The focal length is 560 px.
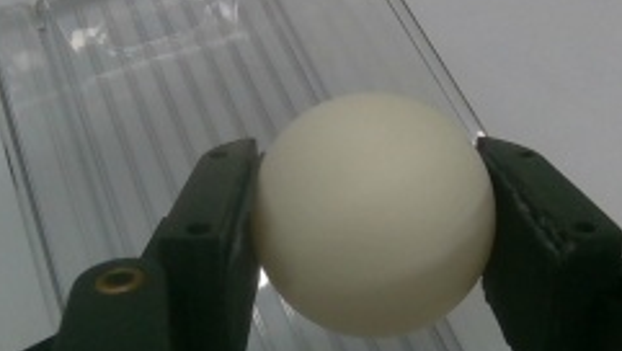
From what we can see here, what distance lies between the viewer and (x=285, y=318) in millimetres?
183

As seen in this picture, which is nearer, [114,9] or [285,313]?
[285,313]

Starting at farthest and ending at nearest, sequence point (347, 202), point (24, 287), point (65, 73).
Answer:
point (65, 73) > point (24, 287) > point (347, 202)

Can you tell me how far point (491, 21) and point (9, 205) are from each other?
0.199 m

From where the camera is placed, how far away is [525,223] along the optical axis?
68 mm

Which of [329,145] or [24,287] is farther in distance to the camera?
[24,287]

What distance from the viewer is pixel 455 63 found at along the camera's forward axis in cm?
22.5

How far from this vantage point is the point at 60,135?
20.0 centimetres

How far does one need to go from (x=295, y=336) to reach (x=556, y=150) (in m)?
0.121

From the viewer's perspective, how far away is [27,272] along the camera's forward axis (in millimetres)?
183

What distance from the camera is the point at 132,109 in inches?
8.12

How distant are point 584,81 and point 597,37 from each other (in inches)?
0.96

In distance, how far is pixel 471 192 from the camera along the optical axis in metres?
0.073

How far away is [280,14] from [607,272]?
0.615ft

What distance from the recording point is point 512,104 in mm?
220

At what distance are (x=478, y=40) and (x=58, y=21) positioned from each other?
0.557 ft

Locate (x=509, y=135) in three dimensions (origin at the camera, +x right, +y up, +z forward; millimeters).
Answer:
(77, 16, 215)

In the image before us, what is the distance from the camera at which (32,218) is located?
18.4 centimetres

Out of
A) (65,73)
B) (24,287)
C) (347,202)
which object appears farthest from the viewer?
(65,73)

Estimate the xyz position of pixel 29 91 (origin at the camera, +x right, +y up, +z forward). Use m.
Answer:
(-0.104, 0.031, 0.206)

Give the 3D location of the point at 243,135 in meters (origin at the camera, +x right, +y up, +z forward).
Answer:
(-0.025, 0.015, 0.207)
